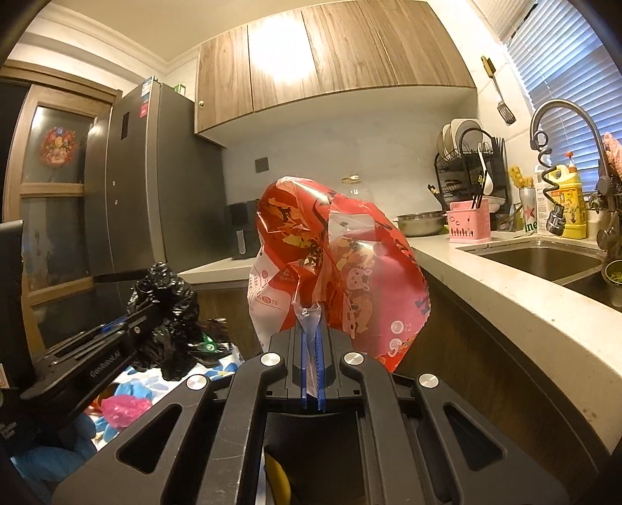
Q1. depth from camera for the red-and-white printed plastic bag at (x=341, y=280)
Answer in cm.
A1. 12

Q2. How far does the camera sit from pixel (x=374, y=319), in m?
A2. 0.12

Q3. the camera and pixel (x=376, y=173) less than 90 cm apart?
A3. No

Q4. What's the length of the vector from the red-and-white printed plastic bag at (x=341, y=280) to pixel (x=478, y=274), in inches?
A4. 12

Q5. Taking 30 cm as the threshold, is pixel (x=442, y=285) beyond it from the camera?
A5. Yes

